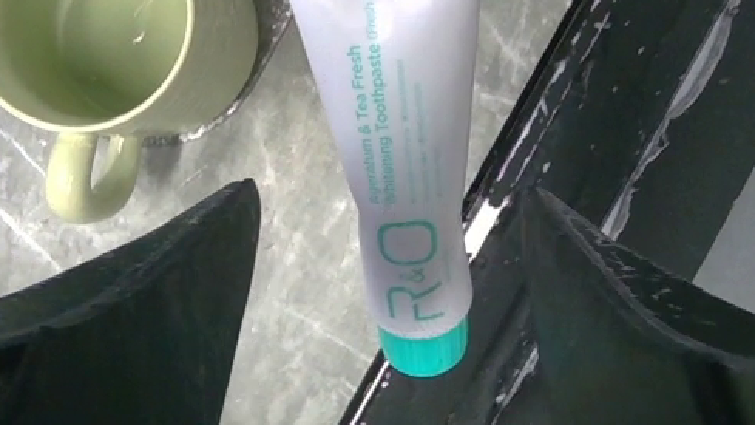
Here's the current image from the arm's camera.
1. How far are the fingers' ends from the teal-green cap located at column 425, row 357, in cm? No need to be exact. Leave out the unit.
6
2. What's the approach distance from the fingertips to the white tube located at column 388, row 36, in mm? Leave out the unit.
23
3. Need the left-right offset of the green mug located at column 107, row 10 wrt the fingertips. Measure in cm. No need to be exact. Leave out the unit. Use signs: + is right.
-15
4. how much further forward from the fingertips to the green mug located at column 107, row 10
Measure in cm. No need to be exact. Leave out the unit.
17
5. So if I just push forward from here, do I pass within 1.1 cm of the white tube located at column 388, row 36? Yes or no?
no
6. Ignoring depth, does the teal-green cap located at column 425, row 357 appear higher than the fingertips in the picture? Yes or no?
no
